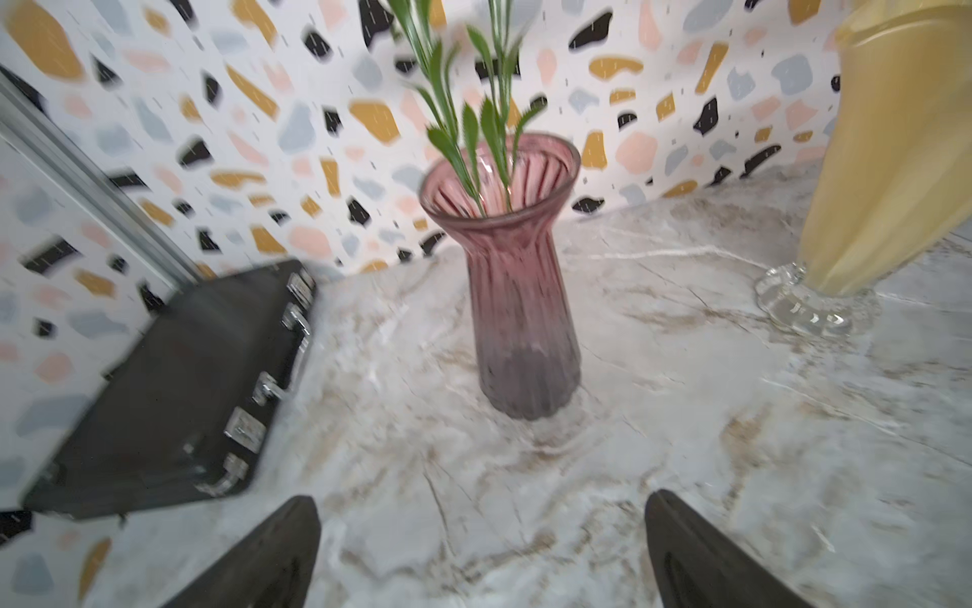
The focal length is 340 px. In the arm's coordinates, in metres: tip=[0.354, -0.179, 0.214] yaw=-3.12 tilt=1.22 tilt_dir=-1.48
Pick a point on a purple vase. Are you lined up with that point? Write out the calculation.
Purple vase: pixel (518, 393)
Going straight down, the gripper lands at: (530, 596)
Offset right in the image ≈ 0.005 m, after correcting for the viewing angle (in raw pixels, the point is left of the landing spot)
Offset up in the image ≈ 0.129 m
Image right, in the arm's axes = (cos(yaw), sin(yaw)) = (cos(-3.12), sin(-3.12)) = (-1.000, -0.022)
Image up, in the arm's axes = (-sin(yaw), cos(yaw)) = (0.022, -1.000)
Move = offset right * image right + offset up * image up = 0.005 * (-1.000, -0.022) + 0.129 * (0.022, -1.000) = (-0.002, -0.129) m
Target = tip + move = (0.354, -0.179) + (-0.002, -0.129) = (0.352, -0.308) m
Length of the move = sqrt((-0.002)^2 + (-0.129)^2) = 0.129 m
Lined up (within 0.02 m)? 0.129 >= 0.02, so no
